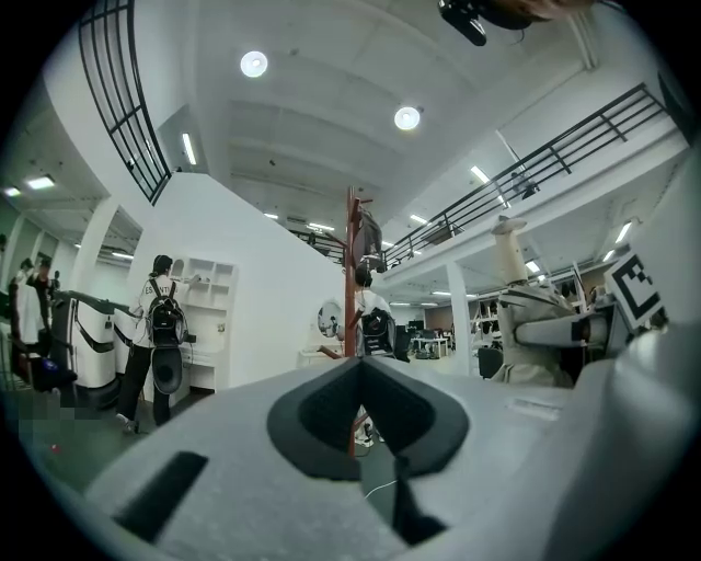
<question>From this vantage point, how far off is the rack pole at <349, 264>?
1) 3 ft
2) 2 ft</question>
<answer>2) 2 ft</answer>
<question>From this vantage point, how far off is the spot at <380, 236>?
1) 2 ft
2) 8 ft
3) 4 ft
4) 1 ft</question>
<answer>1) 2 ft</answer>
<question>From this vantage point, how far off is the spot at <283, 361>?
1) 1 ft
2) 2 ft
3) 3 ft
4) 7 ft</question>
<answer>4) 7 ft</answer>
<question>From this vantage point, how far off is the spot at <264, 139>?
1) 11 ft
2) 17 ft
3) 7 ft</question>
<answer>1) 11 ft</answer>
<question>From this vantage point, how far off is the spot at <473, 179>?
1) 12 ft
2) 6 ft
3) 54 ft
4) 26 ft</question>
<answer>1) 12 ft</answer>
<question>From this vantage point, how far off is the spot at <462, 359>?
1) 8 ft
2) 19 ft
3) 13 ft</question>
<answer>1) 8 ft</answer>
